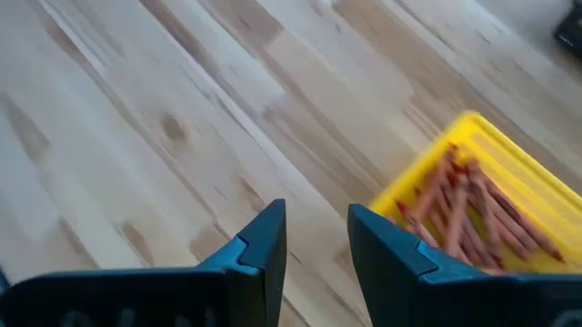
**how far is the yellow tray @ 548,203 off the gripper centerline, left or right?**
17 centimeters right

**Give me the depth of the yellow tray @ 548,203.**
approximately 21 centimeters

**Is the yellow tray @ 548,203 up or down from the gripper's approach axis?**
down

